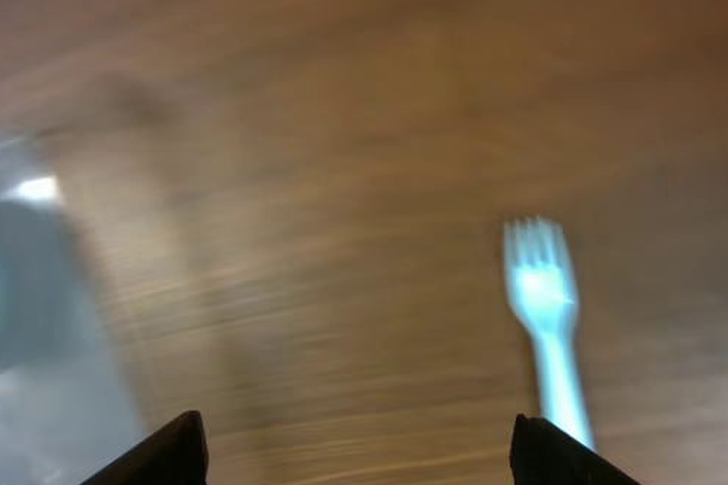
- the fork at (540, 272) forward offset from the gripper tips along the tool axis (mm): 142
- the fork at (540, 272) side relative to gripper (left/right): right
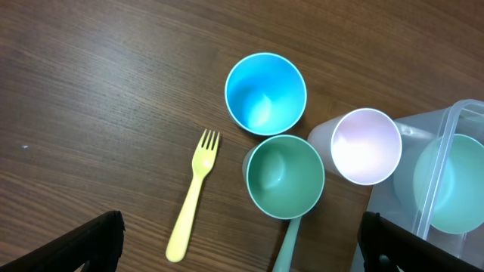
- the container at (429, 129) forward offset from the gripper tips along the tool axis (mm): 168
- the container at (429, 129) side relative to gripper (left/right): right
